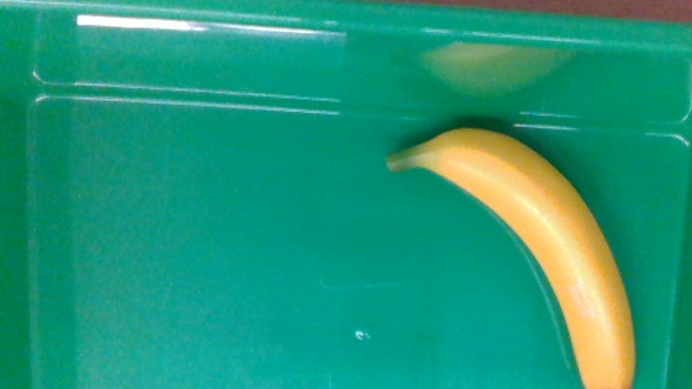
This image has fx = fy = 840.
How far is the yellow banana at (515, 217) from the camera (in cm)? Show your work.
Physical size ~ 15.3 cm
Edge pixels: (442, 132), (635, 356)
Apparent size = sqrt((635 - 442)**2 + (356 - 132)**2) = 296 px
Depth = focal length * physical size / apparent size = 840 * 15.3 / 296 = 43.4 cm
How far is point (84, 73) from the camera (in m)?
0.403
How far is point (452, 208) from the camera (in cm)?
45.3
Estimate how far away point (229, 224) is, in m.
0.444
